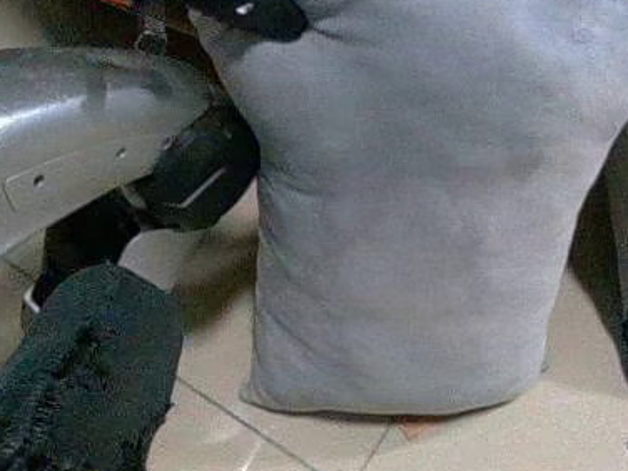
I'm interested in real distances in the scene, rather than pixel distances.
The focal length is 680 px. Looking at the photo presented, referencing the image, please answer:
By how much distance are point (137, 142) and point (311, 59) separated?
109mm

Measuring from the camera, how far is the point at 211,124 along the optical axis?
0.430 m

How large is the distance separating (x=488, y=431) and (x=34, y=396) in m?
0.577

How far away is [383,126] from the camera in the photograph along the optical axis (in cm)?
40.8

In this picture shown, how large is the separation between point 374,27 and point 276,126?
8.8 cm

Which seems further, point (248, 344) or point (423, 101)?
point (248, 344)

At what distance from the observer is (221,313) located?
27.06 inches

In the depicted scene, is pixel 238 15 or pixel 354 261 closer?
pixel 238 15

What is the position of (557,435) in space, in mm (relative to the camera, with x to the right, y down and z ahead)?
(213, 176, 584)

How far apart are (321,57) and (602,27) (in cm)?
15.9

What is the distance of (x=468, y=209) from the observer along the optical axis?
448 millimetres

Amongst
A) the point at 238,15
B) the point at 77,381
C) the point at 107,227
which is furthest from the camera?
the point at 107,227

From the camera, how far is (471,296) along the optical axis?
50.5cm

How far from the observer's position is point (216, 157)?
0.436 metres

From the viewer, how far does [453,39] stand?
37.0cm

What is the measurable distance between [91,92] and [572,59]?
0.264 metres

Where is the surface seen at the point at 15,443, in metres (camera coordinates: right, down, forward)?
(-0.028, 0.020, 0.065)

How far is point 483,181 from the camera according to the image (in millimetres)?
431

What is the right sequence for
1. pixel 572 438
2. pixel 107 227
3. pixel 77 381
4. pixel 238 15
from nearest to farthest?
pixel 77 381
pixel 238 15
pixel 107 227
pixel 572 438

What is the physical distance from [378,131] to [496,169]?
0.081m

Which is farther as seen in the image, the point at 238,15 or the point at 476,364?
the point at 476,364

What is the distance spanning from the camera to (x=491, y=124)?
1.319 ft

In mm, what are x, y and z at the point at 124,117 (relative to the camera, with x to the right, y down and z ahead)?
(-102, -64, 378)
